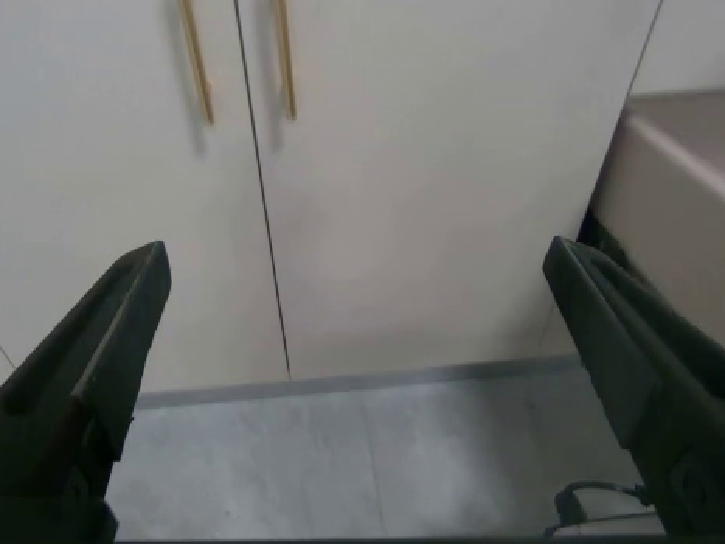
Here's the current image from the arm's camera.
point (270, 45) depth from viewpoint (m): 0.484
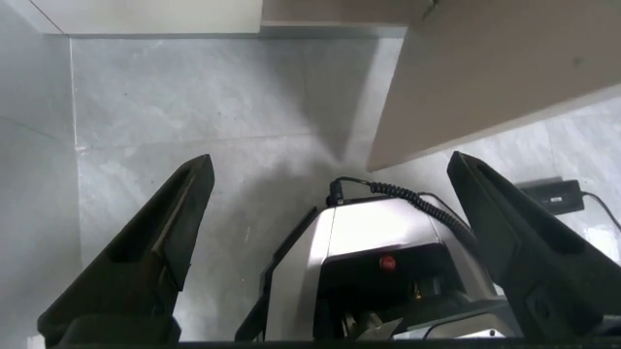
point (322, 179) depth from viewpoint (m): 0.839
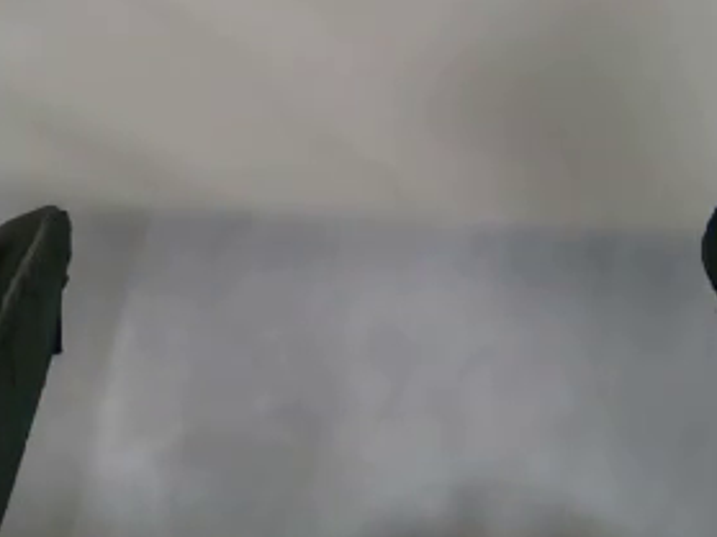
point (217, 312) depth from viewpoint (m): 0.985
